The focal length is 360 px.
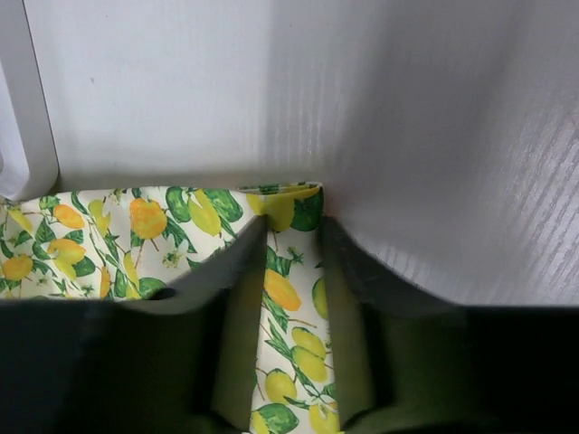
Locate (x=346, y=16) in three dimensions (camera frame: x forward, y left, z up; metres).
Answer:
(0.126, -0.016, 0.060)

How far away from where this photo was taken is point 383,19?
0.120 meters

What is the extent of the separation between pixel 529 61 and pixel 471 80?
1.5 cm

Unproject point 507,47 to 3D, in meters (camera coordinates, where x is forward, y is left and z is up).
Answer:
(0.107, -0.061, 0.042)

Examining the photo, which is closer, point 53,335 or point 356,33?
point 53,335

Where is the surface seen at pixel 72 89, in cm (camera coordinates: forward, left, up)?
(20.0, 12.8, 5.7)

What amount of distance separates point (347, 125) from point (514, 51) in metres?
0.054

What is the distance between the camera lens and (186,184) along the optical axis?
178 millimetres

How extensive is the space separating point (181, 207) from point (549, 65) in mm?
157

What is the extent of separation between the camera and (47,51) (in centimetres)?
20.3

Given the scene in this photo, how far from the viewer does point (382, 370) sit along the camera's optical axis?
6.2 cm

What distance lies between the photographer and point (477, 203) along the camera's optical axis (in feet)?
0.395

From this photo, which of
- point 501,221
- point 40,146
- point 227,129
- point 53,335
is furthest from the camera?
point 40,146

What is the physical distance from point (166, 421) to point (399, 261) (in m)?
0.103

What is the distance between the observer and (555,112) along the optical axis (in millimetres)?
106

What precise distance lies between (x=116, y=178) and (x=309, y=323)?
0.444 ft

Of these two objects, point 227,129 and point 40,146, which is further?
point 40,146

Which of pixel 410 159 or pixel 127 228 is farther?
pixel 127 228

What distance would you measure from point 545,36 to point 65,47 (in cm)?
21.9

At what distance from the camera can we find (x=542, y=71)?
0.345 ft

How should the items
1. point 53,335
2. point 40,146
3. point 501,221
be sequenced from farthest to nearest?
1. point 40,146
2. point 501,221
3. point 53,335

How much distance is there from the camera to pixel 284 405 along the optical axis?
18.3 cm

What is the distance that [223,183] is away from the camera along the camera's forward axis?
0.168 metres
